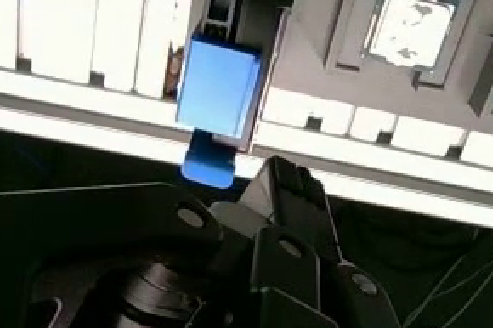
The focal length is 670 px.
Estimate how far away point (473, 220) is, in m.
0.391
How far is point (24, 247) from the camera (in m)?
0.089
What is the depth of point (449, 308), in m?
1.458
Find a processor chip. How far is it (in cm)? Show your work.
Pixel: (412, 17)
Edge pixels: (374, 17), (445, 37)
Size in pixels = sqrt((445 - 374)**2 + (37 - 17)**2) = 74 px
Actual size ~ 3.6 cm
Distance = focal length * actual size / size in pixels = 670 * 3.6 / 74 = 32.6 cm
